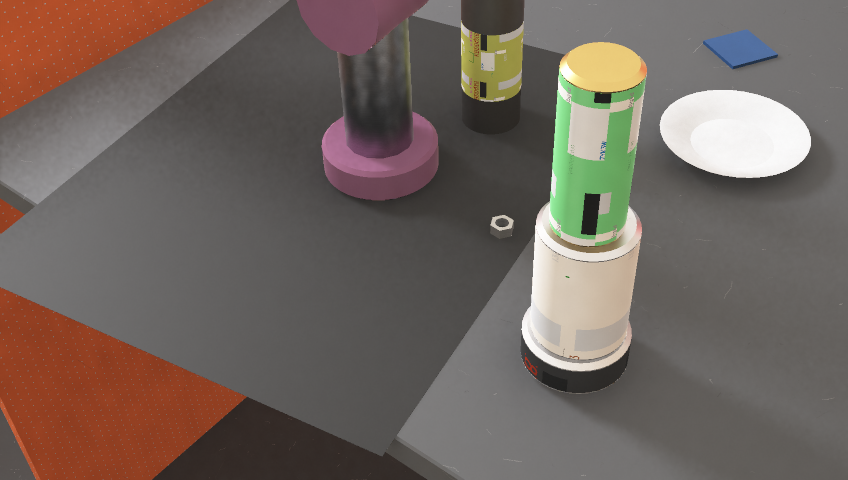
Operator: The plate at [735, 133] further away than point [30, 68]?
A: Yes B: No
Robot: B
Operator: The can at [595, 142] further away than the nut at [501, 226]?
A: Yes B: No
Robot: B
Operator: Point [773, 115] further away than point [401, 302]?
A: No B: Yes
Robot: B
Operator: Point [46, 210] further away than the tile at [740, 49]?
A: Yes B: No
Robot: B
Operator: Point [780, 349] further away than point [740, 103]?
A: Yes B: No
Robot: B
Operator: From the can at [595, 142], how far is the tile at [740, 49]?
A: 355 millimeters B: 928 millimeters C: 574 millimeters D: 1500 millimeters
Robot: C
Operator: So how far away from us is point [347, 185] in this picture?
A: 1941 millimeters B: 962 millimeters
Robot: B
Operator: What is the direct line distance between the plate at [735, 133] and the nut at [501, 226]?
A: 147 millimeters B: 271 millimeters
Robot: B
